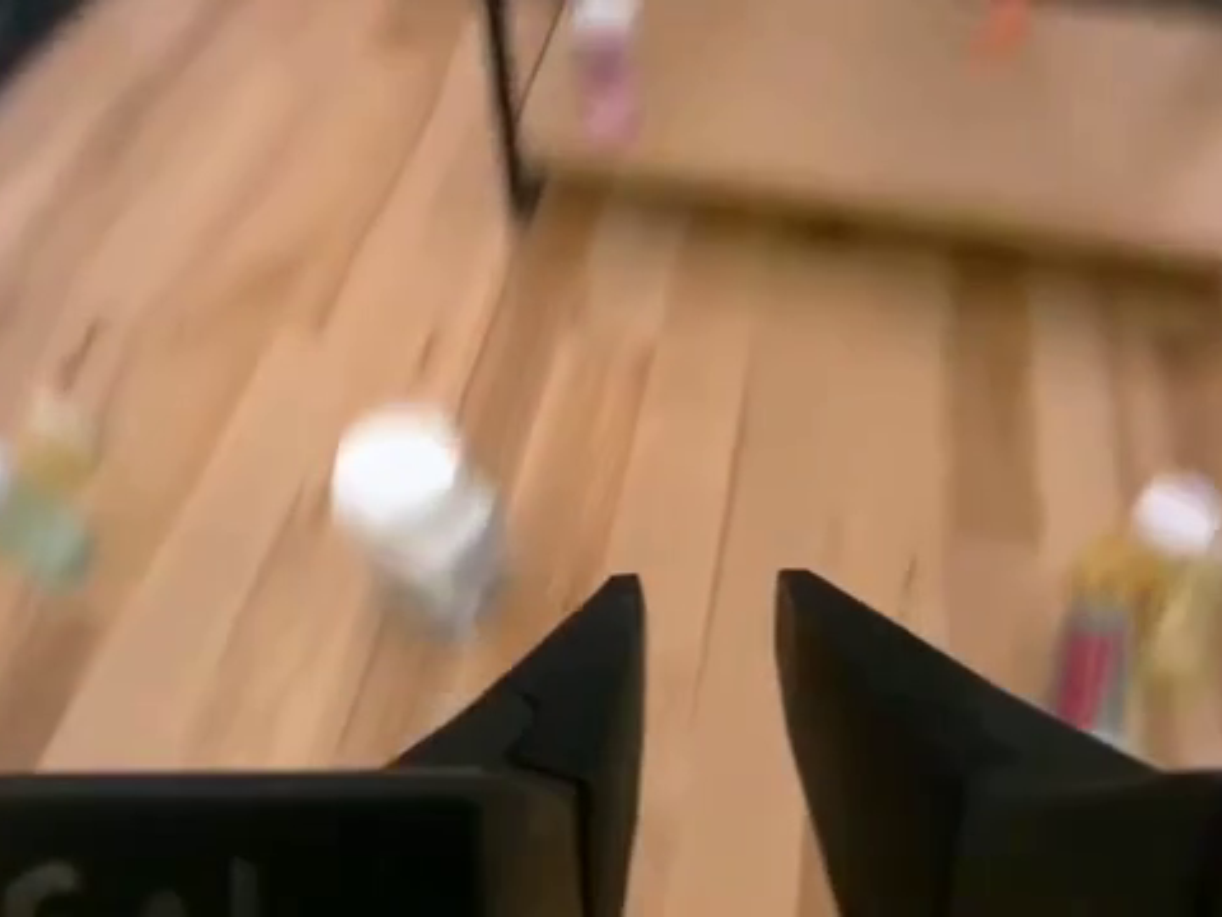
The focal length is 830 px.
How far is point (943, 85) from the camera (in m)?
0.427
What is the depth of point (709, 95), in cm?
41.5
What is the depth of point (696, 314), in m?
0.400
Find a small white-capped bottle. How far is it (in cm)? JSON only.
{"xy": [411, 500], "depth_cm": 24.7}
